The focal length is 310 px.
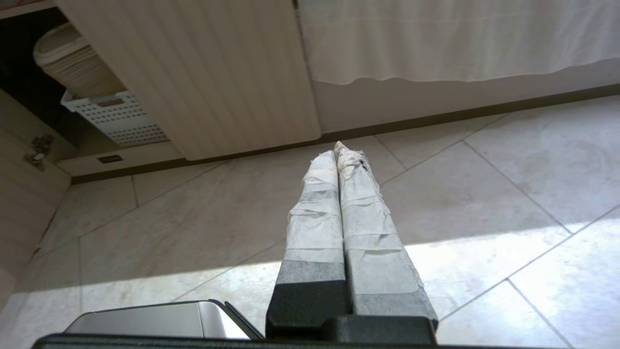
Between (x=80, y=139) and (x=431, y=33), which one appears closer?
(x=431, y=33)

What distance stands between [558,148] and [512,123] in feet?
0.401

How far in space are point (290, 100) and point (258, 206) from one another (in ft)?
0.959

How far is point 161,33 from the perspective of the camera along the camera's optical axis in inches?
23.21

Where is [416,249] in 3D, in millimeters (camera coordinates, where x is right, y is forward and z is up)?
(236, 689, -164)

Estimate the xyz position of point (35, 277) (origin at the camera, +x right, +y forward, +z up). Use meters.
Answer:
(-0.759, 0.842, -0.279)

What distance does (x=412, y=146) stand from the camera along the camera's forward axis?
33.38 inches

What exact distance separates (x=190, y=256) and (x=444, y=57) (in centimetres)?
76.8

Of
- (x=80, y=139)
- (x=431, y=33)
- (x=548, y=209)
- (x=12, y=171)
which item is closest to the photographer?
(x=431, y=33)

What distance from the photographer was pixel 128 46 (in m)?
0.606

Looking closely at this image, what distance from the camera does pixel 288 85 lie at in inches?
27.98

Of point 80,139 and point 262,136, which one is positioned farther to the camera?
point 80,139

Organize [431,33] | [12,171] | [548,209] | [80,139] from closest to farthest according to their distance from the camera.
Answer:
[431,33] < [548,209] < [12,171] < [80,139]

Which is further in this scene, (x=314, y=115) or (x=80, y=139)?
(x=80, y=139)

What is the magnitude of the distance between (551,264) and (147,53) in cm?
92.8

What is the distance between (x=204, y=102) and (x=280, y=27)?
0.873 ft

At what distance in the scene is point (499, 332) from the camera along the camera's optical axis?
1.873 ft

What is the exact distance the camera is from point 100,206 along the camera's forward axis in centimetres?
94.3

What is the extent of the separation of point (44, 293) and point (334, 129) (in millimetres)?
886

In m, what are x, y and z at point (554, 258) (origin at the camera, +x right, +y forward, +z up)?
(0.501, 0.626, -0.170)

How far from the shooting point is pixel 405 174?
801mm

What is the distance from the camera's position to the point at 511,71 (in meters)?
0.711

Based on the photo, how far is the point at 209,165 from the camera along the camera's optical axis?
95.7 cm
